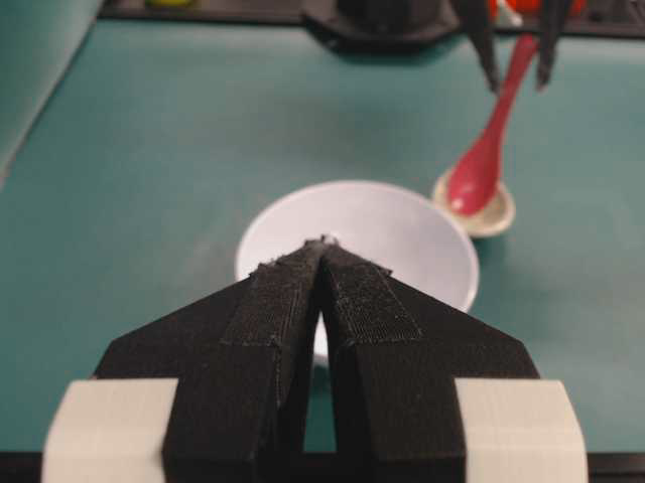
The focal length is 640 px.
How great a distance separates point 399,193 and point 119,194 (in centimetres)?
15.3

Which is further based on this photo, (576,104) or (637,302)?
(576,104)

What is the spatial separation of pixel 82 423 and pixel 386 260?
23.4cm

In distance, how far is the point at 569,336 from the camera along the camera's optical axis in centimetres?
27.7

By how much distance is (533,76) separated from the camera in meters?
0.434

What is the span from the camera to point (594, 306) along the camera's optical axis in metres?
0.289

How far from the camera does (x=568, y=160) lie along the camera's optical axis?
0.367 metres

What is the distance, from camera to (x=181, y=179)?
0.356 m

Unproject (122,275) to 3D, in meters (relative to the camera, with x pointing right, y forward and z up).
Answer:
(-0.089, 0.305, -0.018)

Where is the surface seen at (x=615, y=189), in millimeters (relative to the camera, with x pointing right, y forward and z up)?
(166, 347, 26)

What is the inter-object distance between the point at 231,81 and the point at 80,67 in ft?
0.358

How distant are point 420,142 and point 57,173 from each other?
209mm

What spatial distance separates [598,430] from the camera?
9.63 inches

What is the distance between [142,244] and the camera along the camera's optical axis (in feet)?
1.049

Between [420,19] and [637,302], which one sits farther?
[420,19]

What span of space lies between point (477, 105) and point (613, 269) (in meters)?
0.148

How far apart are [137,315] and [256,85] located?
0.657 ft

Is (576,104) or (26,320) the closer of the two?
(26,320)

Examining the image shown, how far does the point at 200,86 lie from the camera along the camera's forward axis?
42.7 cm

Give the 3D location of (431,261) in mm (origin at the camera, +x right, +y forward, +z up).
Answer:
(54, 286, -11)

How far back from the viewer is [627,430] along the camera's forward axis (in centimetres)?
24.5
